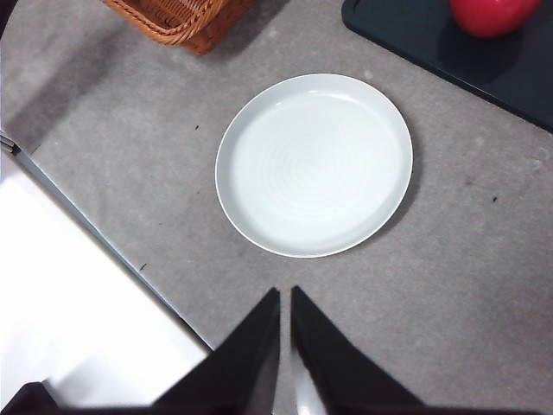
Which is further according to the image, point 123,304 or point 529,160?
point 123,304

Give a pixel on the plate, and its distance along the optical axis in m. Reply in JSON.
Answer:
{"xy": [313, 165], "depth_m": 0.376}

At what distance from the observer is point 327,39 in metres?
0.421

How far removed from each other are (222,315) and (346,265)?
0.122 meters

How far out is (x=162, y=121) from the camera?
0.442 meters

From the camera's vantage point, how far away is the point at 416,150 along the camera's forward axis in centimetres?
36.0

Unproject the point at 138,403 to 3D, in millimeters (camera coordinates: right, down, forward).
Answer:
(-129, 176, 349)

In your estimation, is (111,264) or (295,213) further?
(111,264)

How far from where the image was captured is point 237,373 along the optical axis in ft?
0.247

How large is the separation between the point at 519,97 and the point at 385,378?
356 millimetres

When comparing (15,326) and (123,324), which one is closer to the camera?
(123,324)

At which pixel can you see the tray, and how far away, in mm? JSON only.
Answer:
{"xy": [432, 44], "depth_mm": 384}

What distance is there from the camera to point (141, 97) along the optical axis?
0.459 meters

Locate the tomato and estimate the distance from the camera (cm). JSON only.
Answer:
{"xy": [492, 14], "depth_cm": 32.9}

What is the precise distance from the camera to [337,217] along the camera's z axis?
353 millimetres

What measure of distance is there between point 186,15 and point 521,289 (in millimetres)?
454

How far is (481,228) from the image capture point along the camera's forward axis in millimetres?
325

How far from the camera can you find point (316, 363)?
79mm

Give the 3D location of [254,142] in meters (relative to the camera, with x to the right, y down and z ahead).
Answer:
(-0.030, -0.066, 0.398)

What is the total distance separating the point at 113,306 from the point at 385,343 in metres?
0.259
